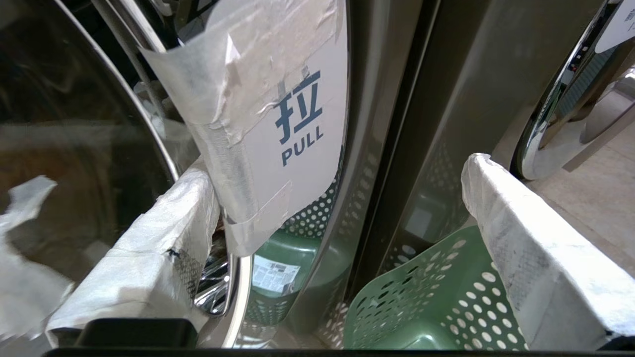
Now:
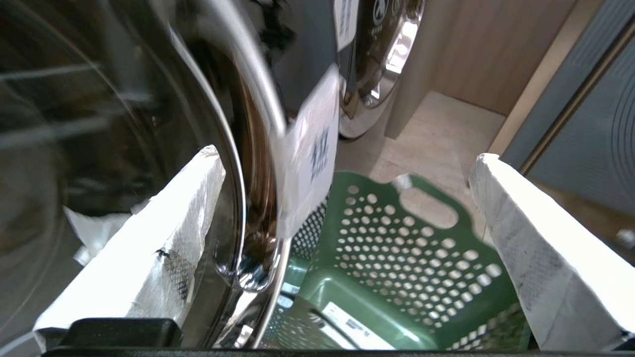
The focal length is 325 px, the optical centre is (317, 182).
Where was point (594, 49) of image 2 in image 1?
out of view
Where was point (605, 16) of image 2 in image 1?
out of view
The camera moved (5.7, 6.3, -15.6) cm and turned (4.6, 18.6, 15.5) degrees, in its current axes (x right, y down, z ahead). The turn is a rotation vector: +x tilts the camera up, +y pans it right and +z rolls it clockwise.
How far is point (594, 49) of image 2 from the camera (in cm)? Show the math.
Match in image 1: out of view, so can't triangulate
Estimated depth ≈ 71.6 cm
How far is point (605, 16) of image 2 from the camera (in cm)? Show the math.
Match in image 1: out of view, so can't triangulate
Estimated depth ≈ 67.5 cm
